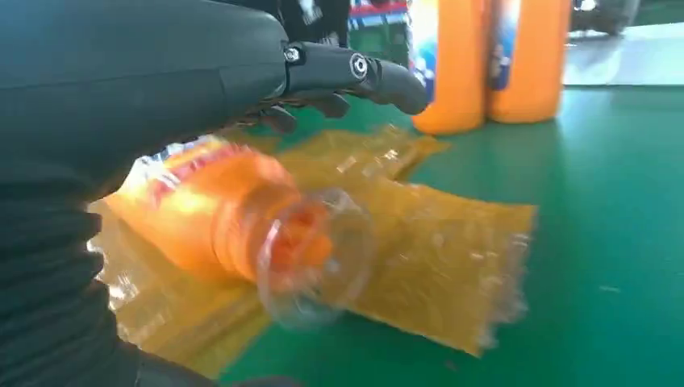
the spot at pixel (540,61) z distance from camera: 396 mm.
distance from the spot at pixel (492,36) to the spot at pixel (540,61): 63 mm.
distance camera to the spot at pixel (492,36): 411 mm.
